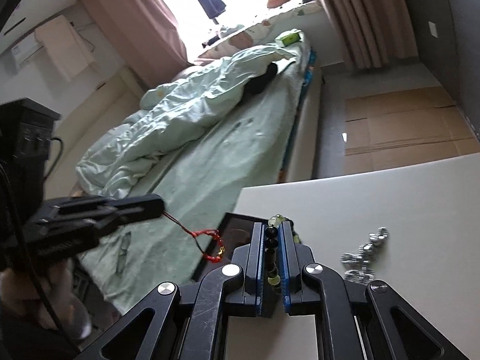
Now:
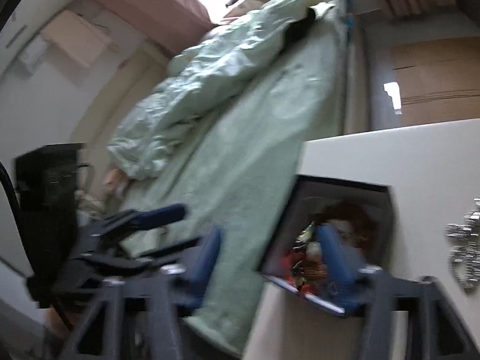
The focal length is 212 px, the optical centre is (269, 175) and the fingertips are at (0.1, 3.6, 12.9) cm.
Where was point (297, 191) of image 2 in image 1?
[225, 224]
